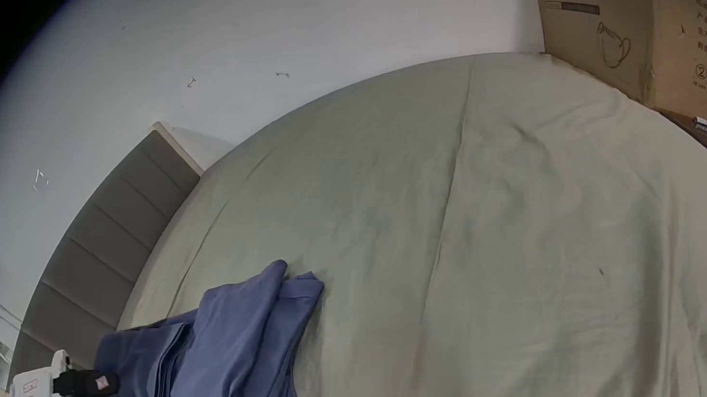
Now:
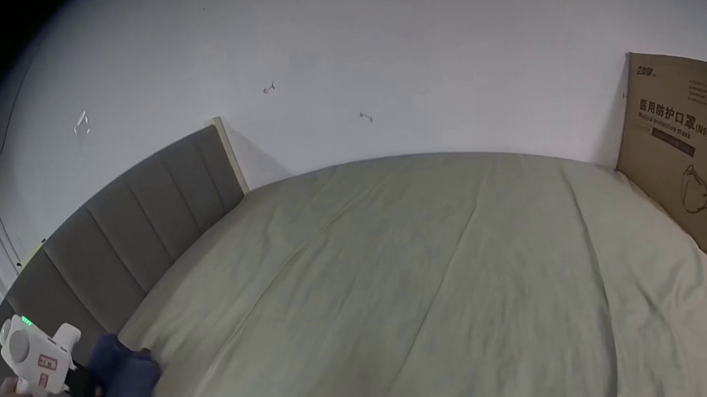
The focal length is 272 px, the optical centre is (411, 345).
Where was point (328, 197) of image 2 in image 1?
[256, 152]
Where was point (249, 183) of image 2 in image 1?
[201, 165]
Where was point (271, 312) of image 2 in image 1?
[206, 249]
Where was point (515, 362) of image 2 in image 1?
[352, 212]
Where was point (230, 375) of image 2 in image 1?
[180, 301]
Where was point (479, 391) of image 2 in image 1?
[318, 242]
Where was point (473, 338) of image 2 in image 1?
[324, 207]
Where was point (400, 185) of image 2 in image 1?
[311, 120]
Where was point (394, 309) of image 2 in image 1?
[277, 210]
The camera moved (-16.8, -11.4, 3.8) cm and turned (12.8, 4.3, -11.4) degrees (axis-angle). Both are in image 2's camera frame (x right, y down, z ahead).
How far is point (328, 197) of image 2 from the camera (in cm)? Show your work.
In image 1: (256, 152)
Lens distortion: too large to triangulate
Depth by eye ~ 61.0 cm
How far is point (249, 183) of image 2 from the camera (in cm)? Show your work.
In image 1: (201, 165)
Lens distortion: too large to triangulate
Depth by eye ~ 90.9 cm
